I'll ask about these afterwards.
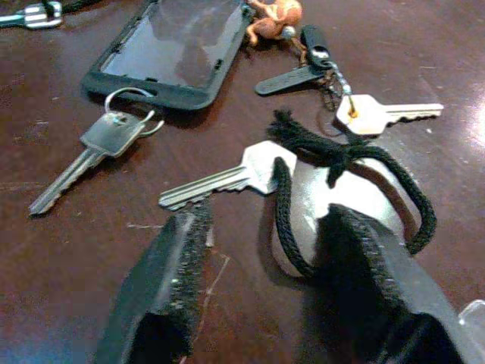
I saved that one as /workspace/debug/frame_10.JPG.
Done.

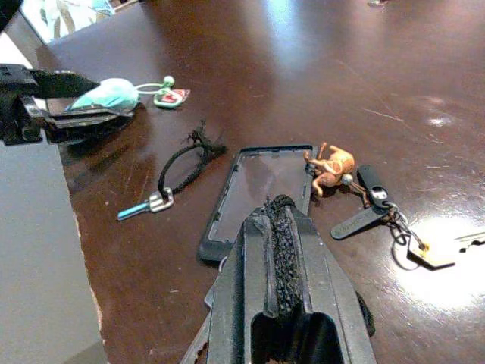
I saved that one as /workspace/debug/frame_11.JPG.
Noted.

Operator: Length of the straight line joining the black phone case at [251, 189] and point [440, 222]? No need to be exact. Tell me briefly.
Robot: Roughly 12 centimetres in a straight line.
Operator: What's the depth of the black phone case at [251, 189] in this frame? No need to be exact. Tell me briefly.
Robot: Roughly 22 centimetres from the viewpoint.
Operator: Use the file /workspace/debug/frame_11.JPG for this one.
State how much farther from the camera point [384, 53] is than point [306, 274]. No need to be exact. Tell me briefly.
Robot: I'd say 23 centimetres.
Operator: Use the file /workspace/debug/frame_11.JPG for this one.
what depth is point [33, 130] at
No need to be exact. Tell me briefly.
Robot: About 26 centimetres from the camera.
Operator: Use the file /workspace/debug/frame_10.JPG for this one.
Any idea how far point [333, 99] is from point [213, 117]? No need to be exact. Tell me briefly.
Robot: Approximately 6 centimetres.
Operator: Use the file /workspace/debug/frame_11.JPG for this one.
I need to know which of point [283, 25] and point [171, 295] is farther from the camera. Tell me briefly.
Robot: That would be point [283, 25].
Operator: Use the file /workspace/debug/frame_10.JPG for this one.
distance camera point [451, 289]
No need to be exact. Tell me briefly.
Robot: It's roughly 10 centimetres from the lens.
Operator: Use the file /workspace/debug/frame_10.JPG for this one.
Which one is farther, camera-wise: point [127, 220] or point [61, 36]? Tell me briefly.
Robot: Point [61, 36], by depth.
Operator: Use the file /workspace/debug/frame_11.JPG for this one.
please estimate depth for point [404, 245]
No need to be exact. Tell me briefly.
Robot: I'd say 16 centimetres.
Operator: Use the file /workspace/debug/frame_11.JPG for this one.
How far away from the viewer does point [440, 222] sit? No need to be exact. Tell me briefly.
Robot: That's 17 centimetres.
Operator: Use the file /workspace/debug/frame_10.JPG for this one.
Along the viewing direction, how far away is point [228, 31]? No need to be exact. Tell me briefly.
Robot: It's about 17 centimetres away.
